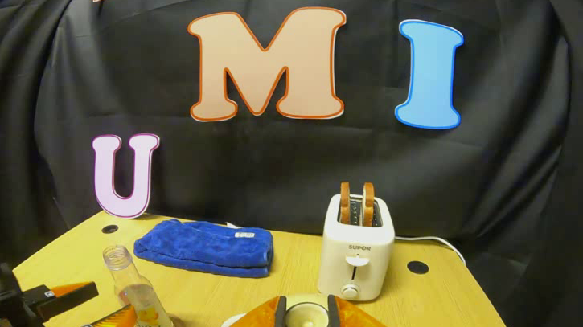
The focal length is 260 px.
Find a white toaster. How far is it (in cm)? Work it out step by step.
Location: (356, 243)
Edge pixels: (322, 243), (390, 252)
Span in pixels = √((390 - 322)² + (252 - 243)²) = 69 px
Physical span ≈ 11.5 cm
Depth = focal length · physical span / span in pixels = 260 · 11.5 / 69 = 43.3 cm
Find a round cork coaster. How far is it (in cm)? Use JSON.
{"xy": [177, 321], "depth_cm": 35.5}
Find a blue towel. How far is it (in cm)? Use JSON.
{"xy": [206, 247], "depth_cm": 55.8}
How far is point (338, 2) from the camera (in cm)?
45.0
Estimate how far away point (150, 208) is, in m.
0.774
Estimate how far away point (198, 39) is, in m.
0.507
